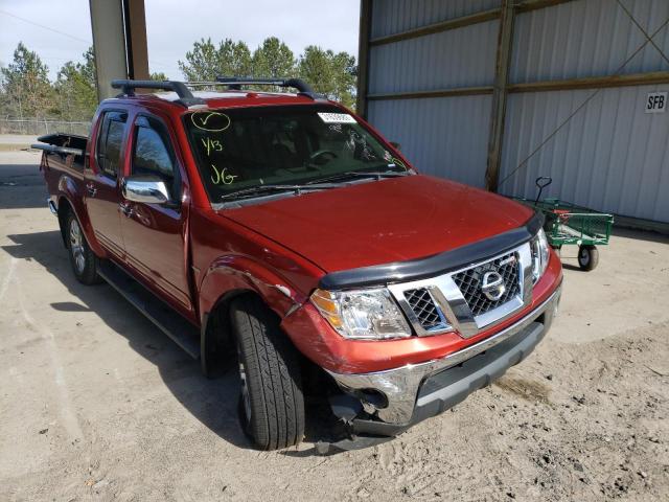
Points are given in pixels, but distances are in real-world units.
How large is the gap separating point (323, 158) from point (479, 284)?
5.25ft

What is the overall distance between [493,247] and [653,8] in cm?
775

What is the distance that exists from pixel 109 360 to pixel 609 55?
351 inches

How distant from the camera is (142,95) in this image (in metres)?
4.05

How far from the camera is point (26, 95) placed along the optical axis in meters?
60.4

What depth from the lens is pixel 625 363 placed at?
359cm

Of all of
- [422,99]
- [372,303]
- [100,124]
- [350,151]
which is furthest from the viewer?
[422,99]

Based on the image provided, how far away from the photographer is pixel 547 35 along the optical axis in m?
9.59

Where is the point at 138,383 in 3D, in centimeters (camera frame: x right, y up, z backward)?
(-132, -89, -341)

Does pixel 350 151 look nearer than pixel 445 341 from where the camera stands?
No

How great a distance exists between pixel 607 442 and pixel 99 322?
3916 mm

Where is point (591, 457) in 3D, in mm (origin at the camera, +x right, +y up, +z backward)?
(1310, -1054, -2592)

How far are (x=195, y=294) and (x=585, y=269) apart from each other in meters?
4.61

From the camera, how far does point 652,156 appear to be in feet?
26.3

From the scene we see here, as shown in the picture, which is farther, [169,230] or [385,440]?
[169,230]

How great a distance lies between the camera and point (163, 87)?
3.69 meters

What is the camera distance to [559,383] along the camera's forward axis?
3318 millimetres

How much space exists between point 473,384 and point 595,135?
8040 mm

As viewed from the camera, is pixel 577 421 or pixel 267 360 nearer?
pixel 267 360

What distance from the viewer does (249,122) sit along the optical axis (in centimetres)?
340

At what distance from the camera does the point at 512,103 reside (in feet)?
34.1

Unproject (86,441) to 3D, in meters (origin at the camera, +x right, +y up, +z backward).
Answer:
(-1.37, -1.05, -2.81)

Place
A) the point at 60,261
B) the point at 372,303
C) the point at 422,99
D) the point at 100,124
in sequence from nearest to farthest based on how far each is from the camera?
the point at 372,303 → the point at 100,124 → the point at 60,261 → the point at 422,99
